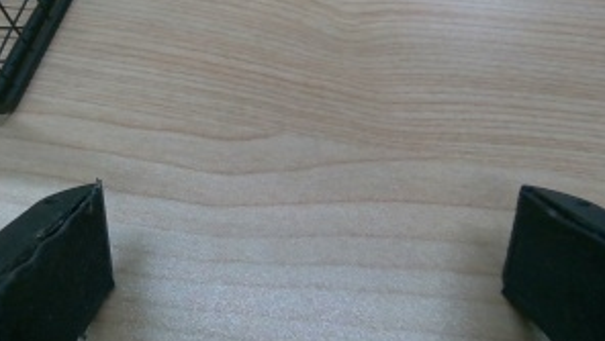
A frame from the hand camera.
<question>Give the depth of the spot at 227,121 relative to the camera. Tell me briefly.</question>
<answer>0.116 meters from the camera.</answer>
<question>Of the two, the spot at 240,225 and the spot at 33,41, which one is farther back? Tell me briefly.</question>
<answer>The spot at 33,41 is the farther one.</answer>
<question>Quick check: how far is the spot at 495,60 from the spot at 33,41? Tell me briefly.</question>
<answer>Somewhere around 0.134 meters.</answer>
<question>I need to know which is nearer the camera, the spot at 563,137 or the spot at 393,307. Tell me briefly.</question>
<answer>Closer: the spot at 393,307</answer>
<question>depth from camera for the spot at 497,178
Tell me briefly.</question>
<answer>Estimated at 0.113 meters.</answer>
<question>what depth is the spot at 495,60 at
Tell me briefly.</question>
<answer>Roughly 0.132 meters from the viewpoint.</answer>
